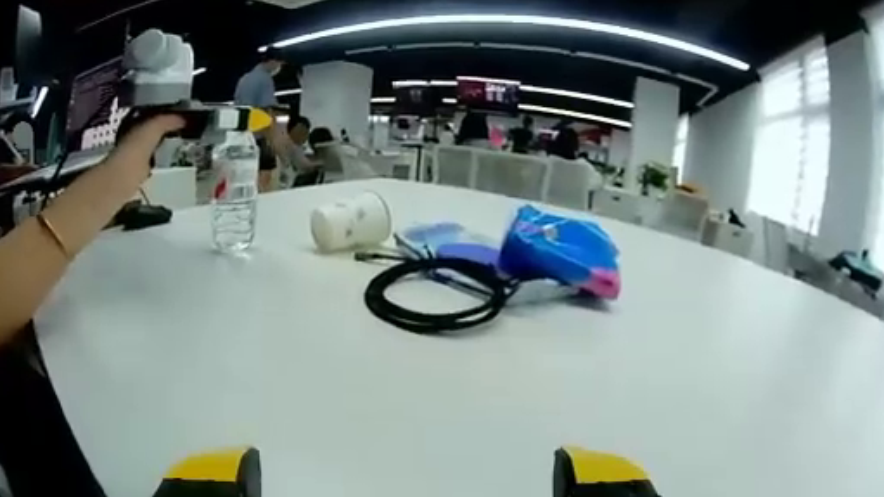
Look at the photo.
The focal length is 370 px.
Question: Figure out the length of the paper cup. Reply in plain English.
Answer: My estimate is 9.7 cm.

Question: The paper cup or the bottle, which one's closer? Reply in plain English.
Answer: It's the bottle.

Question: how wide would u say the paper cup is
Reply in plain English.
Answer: 6.0 cm wide.

